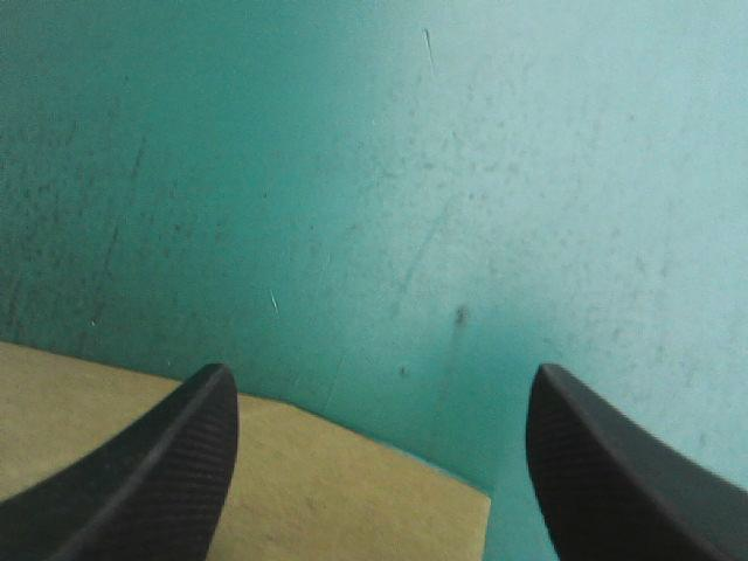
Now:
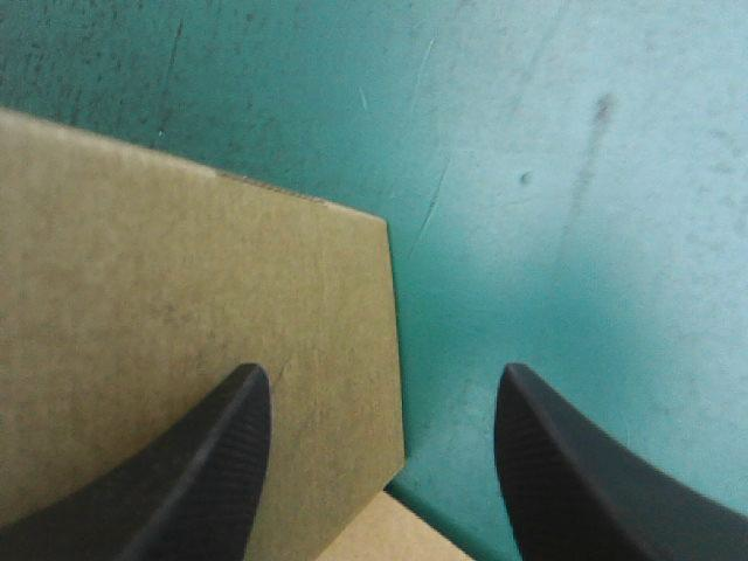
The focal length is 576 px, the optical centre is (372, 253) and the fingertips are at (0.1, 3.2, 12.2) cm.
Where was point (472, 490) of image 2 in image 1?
out of view
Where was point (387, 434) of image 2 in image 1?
out of view
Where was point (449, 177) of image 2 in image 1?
[344, 367]
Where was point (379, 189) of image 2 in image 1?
[286, 377]
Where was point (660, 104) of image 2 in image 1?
[503, 315]
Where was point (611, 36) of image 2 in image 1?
[465, 261]
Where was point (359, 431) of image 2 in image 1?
out of view
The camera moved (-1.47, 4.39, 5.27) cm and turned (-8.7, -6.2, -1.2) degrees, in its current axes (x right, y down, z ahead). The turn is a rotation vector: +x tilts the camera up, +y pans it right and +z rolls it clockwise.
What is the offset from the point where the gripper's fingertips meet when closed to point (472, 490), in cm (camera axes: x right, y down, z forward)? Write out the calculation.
Same point in image 1: out of view, so can't triangulate
Depth by eye ~ 23.0 cm
Right of the camera = (x - centre x) * depth / focal length = (472 - 372) * 23.0 / 576 = 4.0 cm
Down from the camera = (y - centre y) * depth / focal length = (490 - 253) * 23.0 / 576 = 9.5 cm
Offset = (right, down, depth) - fingertips = (4.0, 9.5, 23.0) - (0.1, 3.2, 12.2) = (3.9, 6.3, 10.8) cm
Between the fingers? no
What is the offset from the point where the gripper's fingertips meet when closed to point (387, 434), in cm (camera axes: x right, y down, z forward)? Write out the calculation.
Same point in image 1: out of view, so can't triangulate
Depth by eye ~ 21.9 cm
Right of the camera = (x - centre x) * depth / focal length = (387 - 372) * 21.9 / 576 = 0.6 cm
Down from the camera = (y - centre y) * depth / focal length = (434 - 253) * 21.9 / 576 = 6.9 cm
Offset = (right, down, depth) - fingertips = (0.6, 6.9, 21.9) - (0.1, 3.2, 12.2) = (0.5, 3.7, 9.7) cm
Between the fingers? no
